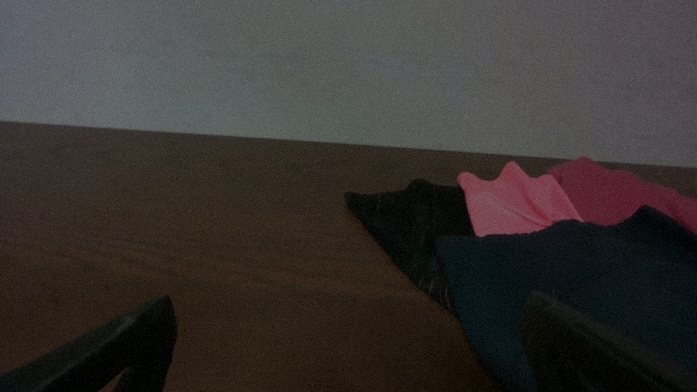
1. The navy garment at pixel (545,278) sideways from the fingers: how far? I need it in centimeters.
Looks like 18.2 cm to the right.
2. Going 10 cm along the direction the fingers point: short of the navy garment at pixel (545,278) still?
Yes.
